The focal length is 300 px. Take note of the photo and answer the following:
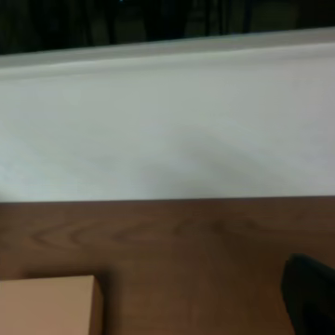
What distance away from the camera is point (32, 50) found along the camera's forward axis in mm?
529

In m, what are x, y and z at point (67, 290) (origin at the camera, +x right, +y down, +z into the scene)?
(-0.171, 0.211, 0.500)

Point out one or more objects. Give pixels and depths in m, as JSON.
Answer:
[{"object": "white wall", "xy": [139, 130], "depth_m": 0.608}]

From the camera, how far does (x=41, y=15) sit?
0.485 metres

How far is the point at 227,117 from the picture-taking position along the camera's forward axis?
58.9 centimetres

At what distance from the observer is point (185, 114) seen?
58.0 cm

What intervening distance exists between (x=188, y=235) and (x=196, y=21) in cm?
43.7

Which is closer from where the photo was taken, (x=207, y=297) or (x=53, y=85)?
(x=53, y=85)

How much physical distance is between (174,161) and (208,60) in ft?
0.782

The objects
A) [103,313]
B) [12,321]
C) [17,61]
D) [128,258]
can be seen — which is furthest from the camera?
[128,258]

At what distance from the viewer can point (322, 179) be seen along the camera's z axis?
2.348 ft

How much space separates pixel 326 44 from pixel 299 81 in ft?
0.230

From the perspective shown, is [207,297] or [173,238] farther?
[173,238]

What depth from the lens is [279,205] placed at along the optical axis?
0.742 meters

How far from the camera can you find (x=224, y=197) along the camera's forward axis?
30.00 inches

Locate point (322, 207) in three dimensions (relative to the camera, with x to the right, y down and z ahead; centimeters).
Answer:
(35.5, 9.1, 73.3)

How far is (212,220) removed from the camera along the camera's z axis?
71.7 centimetres

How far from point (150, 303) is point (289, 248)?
12.30 inches
